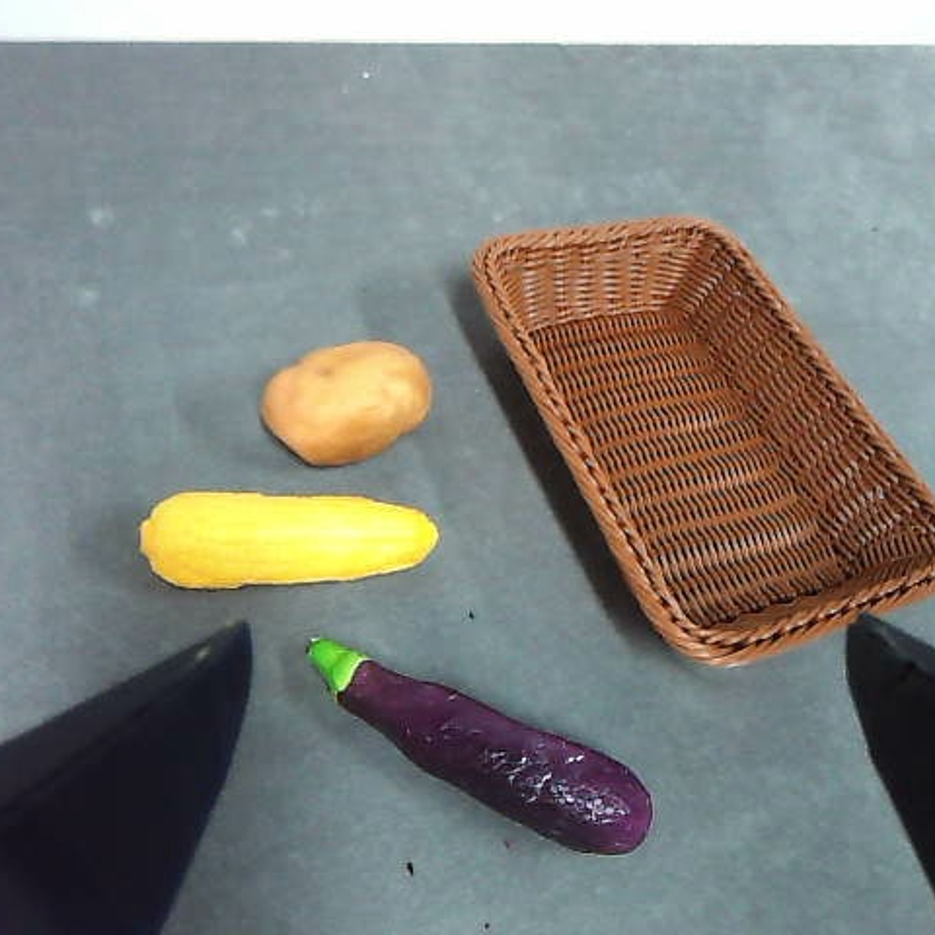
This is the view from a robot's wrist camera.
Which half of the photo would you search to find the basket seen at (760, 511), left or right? right
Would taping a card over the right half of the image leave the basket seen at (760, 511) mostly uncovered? no
